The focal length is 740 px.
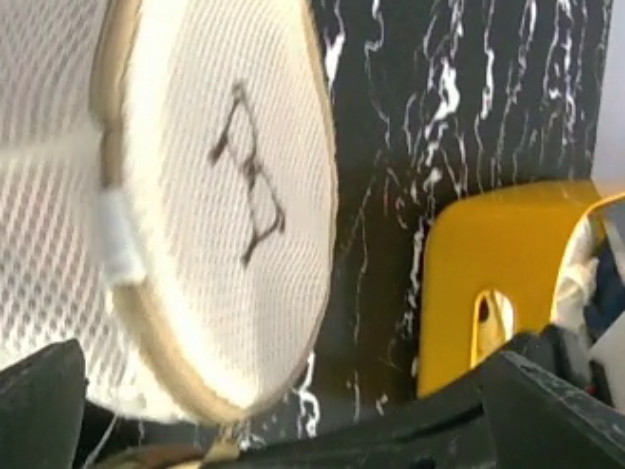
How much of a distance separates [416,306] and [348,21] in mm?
217

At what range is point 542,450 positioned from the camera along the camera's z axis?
11.1 centimetres

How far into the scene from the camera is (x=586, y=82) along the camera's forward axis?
0.70 metres

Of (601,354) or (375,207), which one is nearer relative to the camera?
(601,354)

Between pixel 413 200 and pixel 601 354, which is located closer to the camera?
pixel 601 354

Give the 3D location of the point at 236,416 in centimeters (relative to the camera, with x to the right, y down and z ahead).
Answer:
(-2.4, 5.8, 23.1)

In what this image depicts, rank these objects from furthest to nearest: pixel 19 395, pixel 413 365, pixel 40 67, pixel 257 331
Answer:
pixel 413 365 > pixel 257 331 > pixel 40 67 > pixel 19 395

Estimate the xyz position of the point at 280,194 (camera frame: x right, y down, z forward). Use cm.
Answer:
(-1.1, -1.4, 26.0)

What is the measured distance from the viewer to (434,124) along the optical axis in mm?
540

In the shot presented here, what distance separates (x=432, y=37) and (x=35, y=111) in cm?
37.7

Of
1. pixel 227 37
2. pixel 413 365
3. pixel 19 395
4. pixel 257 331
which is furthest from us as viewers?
pixel 413 365

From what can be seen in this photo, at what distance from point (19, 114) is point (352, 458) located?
139mm

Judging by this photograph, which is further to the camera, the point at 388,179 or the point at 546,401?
the point at 388,179

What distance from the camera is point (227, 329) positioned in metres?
0.23

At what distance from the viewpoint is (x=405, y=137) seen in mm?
518

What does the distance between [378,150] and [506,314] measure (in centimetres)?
13.8

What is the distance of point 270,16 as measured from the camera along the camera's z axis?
0.800 feet

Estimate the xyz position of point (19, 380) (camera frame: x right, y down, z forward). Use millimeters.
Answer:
(-46, 23, 115)

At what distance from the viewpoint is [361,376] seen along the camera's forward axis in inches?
20.61

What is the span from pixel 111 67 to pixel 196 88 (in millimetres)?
30

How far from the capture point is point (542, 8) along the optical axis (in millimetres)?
626

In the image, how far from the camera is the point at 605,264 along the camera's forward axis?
1.957ft

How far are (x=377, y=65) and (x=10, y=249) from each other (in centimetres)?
32.5
